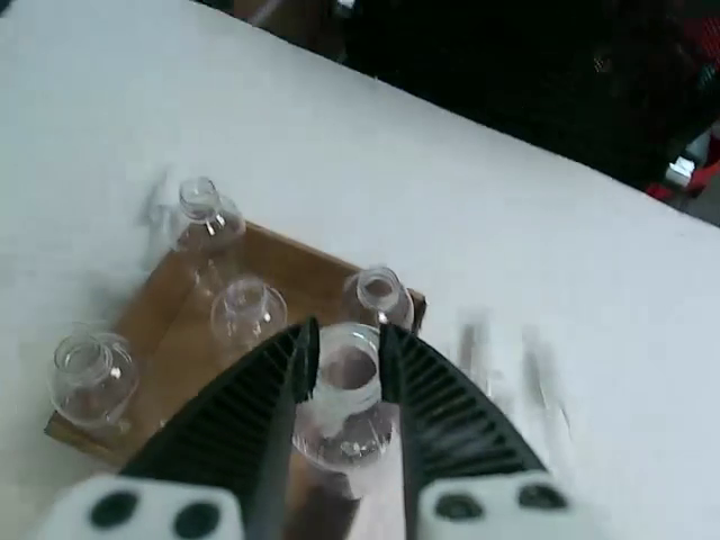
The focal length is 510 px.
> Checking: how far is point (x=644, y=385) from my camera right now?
36cm
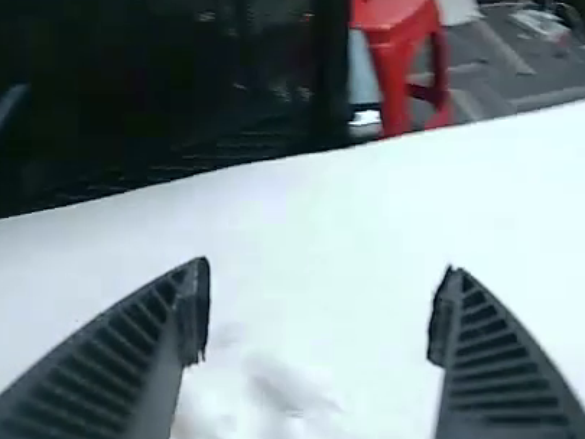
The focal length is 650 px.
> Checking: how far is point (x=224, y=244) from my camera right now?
43cm
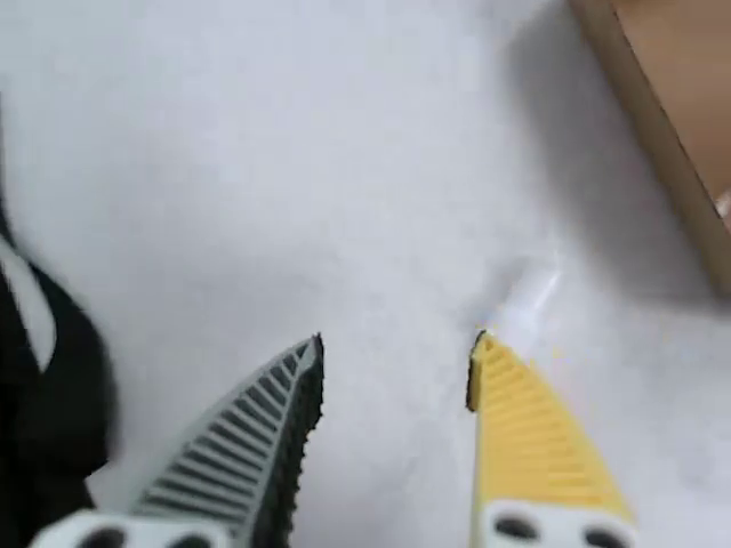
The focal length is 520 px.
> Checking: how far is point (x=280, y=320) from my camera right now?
24cm
